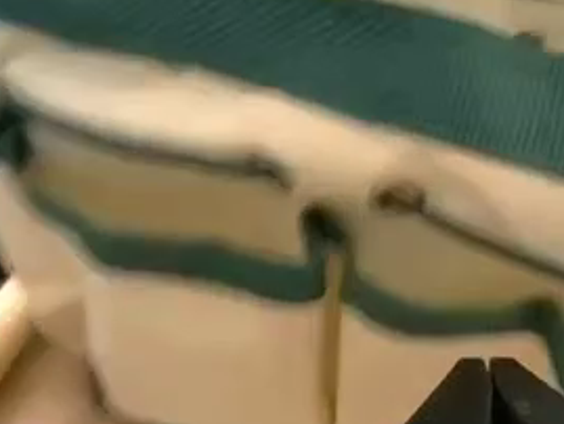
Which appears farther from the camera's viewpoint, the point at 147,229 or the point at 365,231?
the point at 147,229

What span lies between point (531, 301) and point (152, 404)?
111 millimetres

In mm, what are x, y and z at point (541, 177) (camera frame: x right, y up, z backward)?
(43, 6, -109)

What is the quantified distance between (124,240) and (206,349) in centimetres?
3.2

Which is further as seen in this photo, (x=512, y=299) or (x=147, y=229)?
(x=147, y=229)

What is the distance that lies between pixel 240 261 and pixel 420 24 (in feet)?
0.200

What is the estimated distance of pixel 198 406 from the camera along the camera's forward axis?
0.180 m

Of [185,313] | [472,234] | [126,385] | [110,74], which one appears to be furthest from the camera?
[126,385]

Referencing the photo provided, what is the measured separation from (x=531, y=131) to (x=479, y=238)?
0.021 meters

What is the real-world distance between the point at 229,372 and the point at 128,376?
0.105 feet

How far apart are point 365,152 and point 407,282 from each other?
28 mm

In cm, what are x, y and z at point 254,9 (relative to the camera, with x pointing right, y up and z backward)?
(-0.4, 3.4, -12.2)

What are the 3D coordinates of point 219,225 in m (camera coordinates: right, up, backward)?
(-0.012, -0.003, -0.141)

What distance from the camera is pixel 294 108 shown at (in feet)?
0.406

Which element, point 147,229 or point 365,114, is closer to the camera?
point 365,114

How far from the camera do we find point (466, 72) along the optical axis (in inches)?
4.30

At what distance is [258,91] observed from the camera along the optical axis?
12.7 cm

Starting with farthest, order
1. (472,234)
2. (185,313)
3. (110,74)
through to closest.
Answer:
(185,313)
(110,74)
(472,234)

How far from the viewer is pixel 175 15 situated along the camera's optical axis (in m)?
0.129

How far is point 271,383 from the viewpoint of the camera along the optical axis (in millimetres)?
162

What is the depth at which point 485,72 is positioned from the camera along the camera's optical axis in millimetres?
108

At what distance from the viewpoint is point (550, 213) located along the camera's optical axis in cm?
10.9

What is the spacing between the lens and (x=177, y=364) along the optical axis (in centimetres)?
17.2
